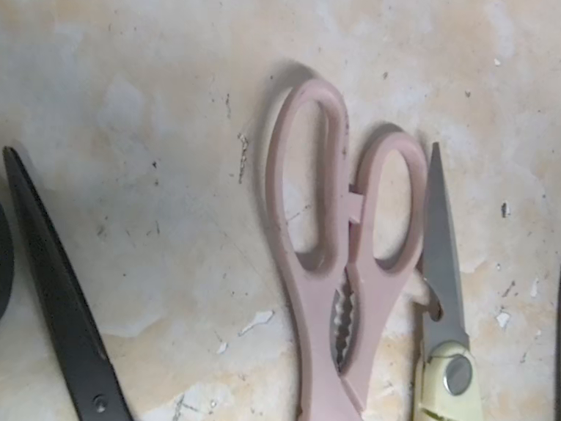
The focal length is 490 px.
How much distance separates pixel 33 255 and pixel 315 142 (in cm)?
10.6

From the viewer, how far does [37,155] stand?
143 millimetres

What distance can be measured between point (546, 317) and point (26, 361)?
225 mm

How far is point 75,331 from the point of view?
138 mm

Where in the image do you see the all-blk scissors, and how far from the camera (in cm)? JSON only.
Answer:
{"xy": [100, 405], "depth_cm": 14.0}

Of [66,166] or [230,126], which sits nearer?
[66,166]

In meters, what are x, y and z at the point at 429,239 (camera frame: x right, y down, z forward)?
(0.058, 0.012, 0.204)

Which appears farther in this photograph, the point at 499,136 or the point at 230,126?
the point at 499,136

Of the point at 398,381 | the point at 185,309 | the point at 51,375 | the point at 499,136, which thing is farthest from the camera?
the point at 499,136

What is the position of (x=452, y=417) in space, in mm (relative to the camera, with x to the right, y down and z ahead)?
(67, 78, 198)

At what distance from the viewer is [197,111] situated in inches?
6.62

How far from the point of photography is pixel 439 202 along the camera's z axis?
0.205m

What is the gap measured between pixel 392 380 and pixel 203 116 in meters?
0.122

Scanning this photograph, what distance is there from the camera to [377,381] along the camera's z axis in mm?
197

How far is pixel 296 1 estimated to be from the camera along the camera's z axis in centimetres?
18.9

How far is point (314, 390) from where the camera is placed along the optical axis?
0.173 m

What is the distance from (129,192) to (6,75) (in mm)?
48

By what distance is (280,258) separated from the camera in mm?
173
